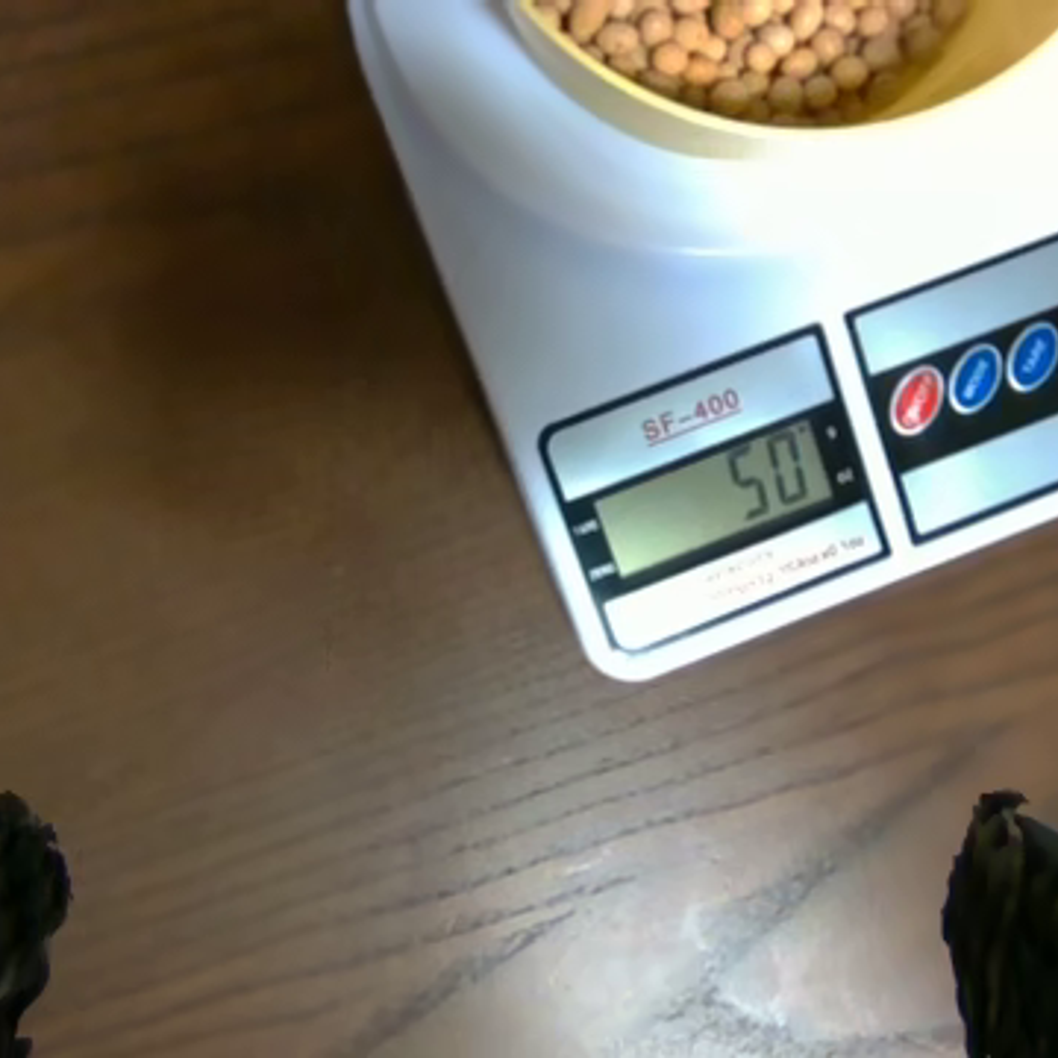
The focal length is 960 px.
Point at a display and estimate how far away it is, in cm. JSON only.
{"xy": [753, 483], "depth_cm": 21.2}
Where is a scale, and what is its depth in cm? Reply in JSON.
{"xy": [824, 354], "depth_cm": 21.0}
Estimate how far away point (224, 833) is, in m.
0.23
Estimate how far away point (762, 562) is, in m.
0.21
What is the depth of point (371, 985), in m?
0.23
